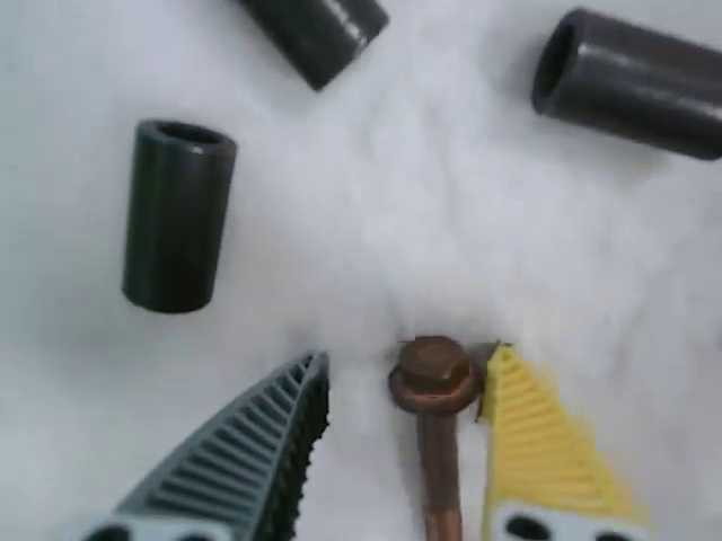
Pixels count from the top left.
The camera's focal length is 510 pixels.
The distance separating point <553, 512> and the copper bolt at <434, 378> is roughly 3.7 centimeters.
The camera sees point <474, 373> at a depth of 11.4 centimeters.
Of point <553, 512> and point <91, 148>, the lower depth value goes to point <553, 512>.
